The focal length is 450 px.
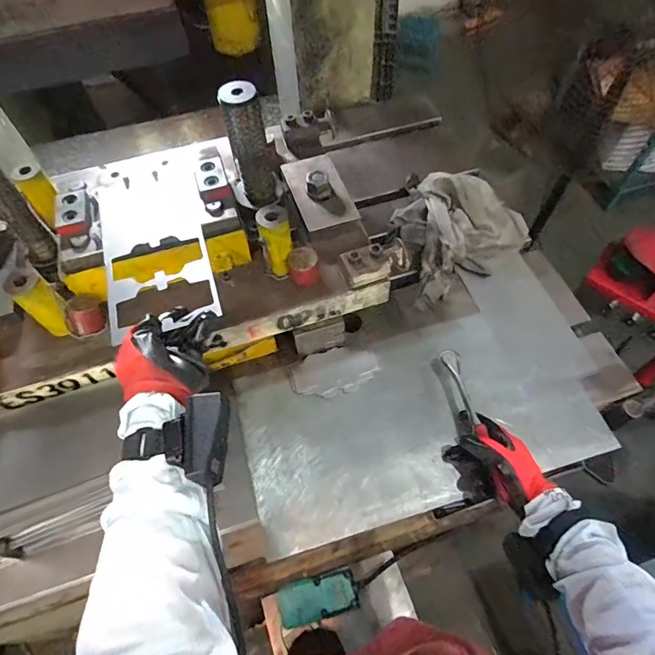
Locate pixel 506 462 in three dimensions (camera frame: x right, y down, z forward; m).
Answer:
(0.210, 0.158, 0.520)

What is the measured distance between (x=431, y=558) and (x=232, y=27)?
54.98 inches

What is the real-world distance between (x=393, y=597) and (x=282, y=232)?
1150mm

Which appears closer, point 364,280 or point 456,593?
point 364,280

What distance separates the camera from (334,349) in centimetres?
69.9

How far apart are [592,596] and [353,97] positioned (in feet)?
3.34

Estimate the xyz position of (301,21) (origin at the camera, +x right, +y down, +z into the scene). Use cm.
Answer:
(-5.1, -59.3, 86.3)

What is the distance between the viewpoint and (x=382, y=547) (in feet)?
4.12

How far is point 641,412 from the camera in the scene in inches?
25.17

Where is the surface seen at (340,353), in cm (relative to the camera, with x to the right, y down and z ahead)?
(2.0, 4.1, 69.4)

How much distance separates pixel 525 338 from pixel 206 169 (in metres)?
0.55

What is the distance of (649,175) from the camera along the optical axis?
2.02m

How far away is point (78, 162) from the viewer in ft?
4.31

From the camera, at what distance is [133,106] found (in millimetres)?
2007

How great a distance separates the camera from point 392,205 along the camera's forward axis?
0.89 m

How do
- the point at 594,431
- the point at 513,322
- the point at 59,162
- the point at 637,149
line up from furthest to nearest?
the point at 637,149
the point at 59,162
the point at 513,322
the point at 594,431

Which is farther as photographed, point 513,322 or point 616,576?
point 513,322

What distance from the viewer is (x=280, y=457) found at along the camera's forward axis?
624mm

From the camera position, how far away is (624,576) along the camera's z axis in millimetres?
421

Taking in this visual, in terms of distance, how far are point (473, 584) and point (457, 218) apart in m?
1.12

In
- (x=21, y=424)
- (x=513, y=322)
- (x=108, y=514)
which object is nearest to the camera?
(x=108, y=514)

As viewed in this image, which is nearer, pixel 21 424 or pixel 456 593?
pixel 21 424

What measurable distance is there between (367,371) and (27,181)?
55.6 centimetres
